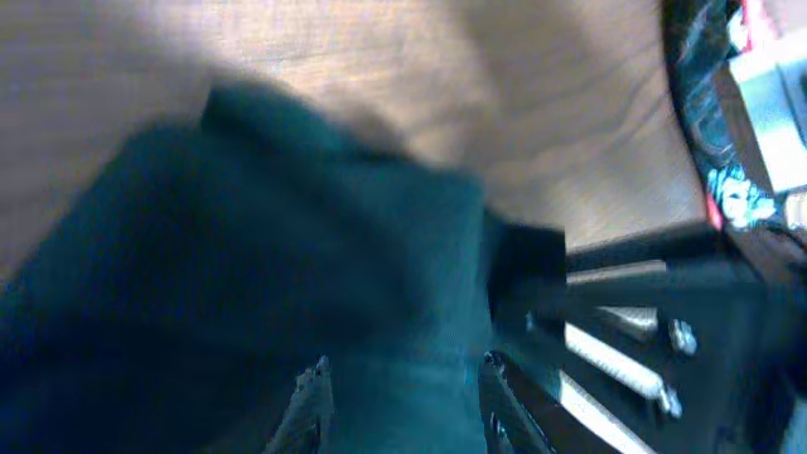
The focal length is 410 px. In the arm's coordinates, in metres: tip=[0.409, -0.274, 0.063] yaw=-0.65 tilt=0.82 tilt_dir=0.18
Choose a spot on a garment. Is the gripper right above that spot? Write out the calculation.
Garment: at (279, 278)
Going straight down, the gripper lands at: (298, 337)
Gap right in the image ≈ -0.009 m
Gap up in the image ≈ 0.021 m
Image right, in the arm's axes = (cos(yaw), sin(yaw)) = (cos(-0.65), sin(-0.65)) = (0.796, -0.605)
Image up, in the arm's axes = (-sin(yaw), cos(yaw)) = (0.605, 0.796)
Move = gap right × image right + gap up × image up = -0.009 × (0.796, -0.605) + 0.021 × (0.605, 0.796) = (0.006, 0.022) m
New position = tip + move = (0.409, -0.274) + (0.006, 0.022) = (0.415, -0.252) m
Length of the move = √(0.006² + 0.022²) = 0.023 m
Lined up (within 0.02 m)? 0.023 ≥ 0.02, so no
